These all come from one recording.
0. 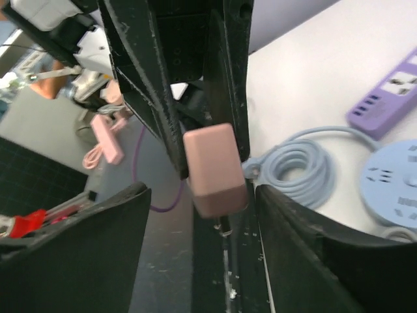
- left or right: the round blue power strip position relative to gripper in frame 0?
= right
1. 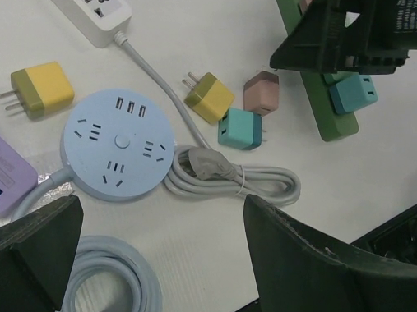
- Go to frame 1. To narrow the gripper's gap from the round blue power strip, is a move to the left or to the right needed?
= left
